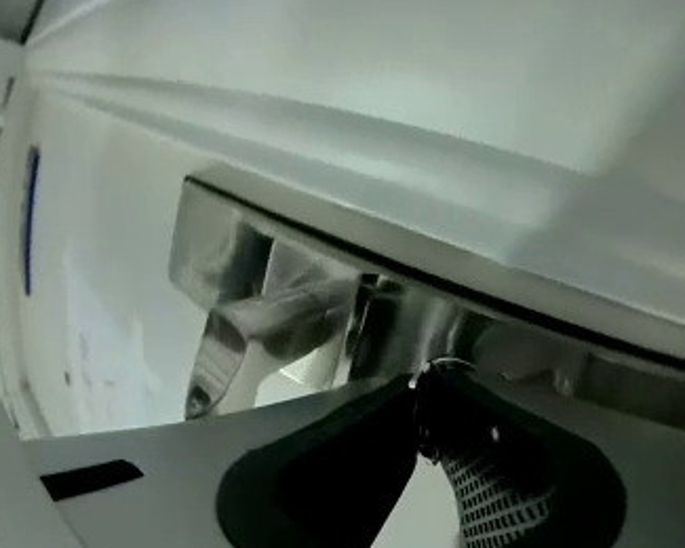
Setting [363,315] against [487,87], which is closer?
[487,87]

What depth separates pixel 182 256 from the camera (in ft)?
0.693

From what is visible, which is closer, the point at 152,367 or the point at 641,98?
the point at 641,98

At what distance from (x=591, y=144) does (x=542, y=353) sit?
3.07 inches

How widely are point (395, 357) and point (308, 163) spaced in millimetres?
86

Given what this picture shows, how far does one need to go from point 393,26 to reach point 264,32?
6.0 cm

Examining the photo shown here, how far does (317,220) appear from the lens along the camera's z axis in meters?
0.157

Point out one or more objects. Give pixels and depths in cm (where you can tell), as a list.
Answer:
- key (433, 378)
- lock plate (268, 260): 16.8 cm

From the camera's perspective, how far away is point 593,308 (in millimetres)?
98

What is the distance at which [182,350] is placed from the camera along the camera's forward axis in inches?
9.19

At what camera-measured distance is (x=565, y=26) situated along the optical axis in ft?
0.190

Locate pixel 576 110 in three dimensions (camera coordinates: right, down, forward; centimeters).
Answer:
(6.4, -4.5, 6.5)

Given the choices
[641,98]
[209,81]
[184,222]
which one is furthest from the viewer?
[184,222]

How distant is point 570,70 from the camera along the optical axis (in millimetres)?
62

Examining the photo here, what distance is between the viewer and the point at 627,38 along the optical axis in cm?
5.1

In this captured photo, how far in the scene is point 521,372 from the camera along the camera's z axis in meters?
0.109

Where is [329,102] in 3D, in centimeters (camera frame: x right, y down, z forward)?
(-0.7, -6.1, 10.5)

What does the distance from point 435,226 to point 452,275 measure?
0.035 meters
